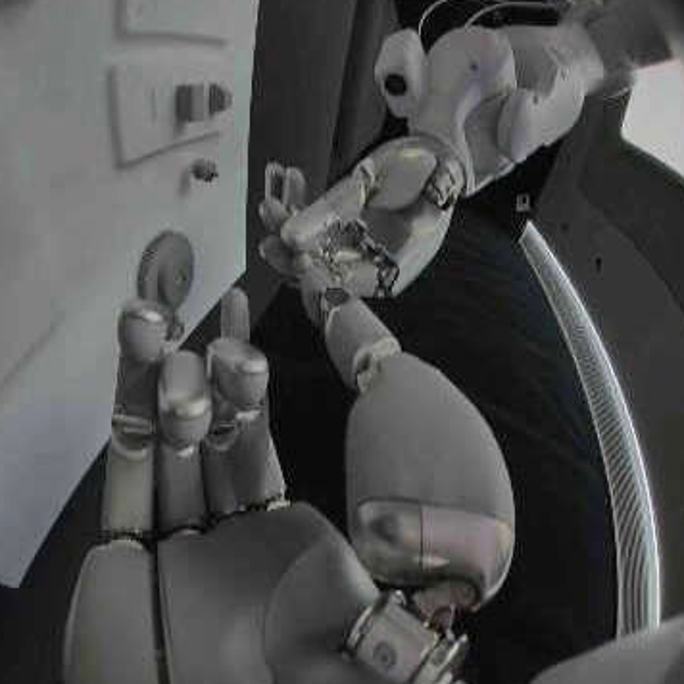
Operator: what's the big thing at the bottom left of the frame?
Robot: It's a grey robotic hand with jointed fingers.
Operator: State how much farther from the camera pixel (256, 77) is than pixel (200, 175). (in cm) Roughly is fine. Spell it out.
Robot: Four centimetres
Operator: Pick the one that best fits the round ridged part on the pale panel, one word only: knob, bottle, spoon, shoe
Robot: Knob
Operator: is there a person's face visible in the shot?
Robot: No, none visible.
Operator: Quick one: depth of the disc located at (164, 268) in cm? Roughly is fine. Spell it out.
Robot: Seventeen centimetres
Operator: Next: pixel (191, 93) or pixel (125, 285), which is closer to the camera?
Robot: Pixel (191, 93)
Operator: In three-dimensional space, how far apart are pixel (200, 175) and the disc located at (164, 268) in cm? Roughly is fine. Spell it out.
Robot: Seven centimetres
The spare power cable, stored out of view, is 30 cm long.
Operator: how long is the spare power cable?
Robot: The spare power cable is 30 cm long.
